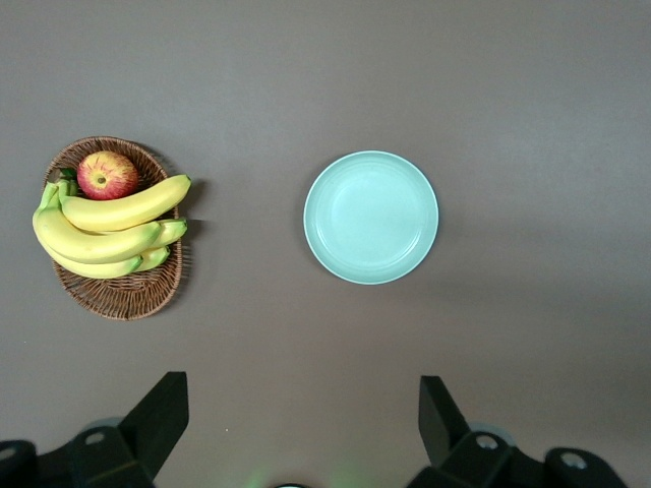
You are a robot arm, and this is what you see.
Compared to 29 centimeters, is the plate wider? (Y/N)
N

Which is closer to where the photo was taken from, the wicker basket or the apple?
the apple

